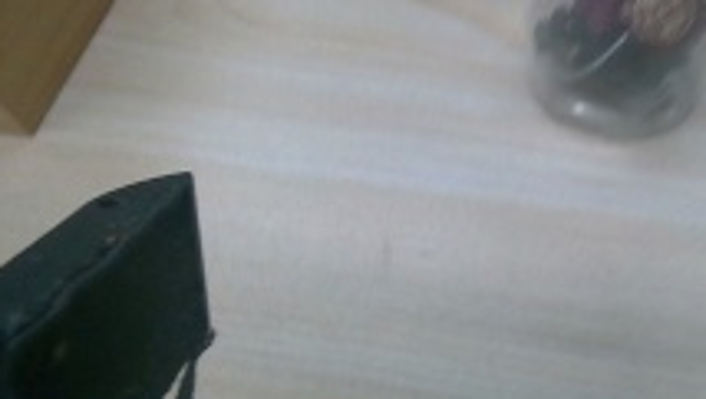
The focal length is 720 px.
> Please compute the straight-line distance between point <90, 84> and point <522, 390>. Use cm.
15.7 cm
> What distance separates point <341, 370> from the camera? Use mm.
168 mm
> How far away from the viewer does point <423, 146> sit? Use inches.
7.7 in
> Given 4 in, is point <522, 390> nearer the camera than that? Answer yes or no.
No
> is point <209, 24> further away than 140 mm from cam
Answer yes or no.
Yes
